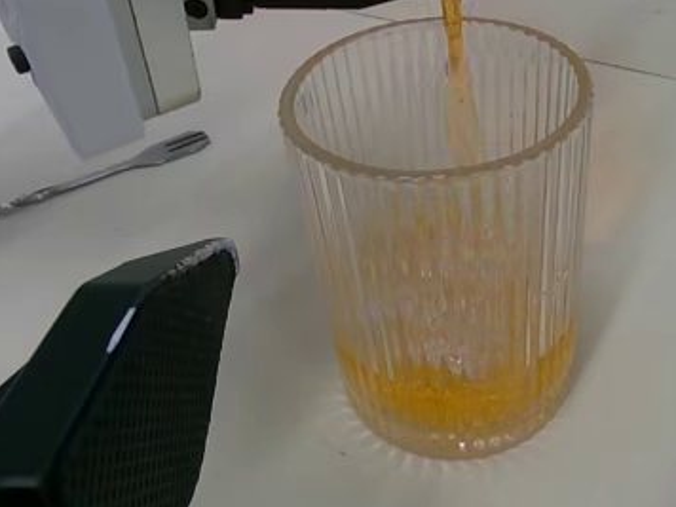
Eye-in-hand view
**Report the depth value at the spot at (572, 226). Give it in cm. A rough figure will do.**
That's 16cm.

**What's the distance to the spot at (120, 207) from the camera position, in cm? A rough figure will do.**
Looks like 30cm.

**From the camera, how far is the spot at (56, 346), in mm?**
That's 72mm.

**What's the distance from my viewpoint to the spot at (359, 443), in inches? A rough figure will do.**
Approximately 8in.

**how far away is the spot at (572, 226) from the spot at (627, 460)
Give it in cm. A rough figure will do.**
It comes to 7cm.

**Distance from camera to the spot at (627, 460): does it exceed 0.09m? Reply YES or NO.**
YES.

